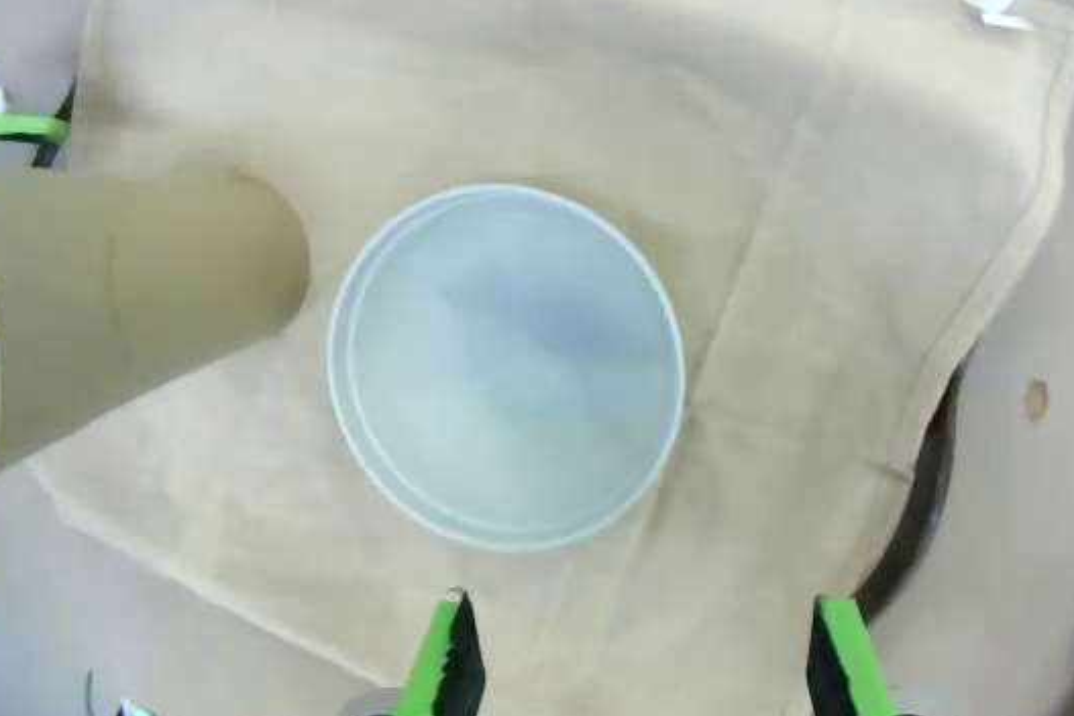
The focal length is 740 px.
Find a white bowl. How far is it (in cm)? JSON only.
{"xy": [508, 366], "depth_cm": 26.2}
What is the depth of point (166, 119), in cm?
26.3
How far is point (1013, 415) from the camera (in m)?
0.253
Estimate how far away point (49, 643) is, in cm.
38.4
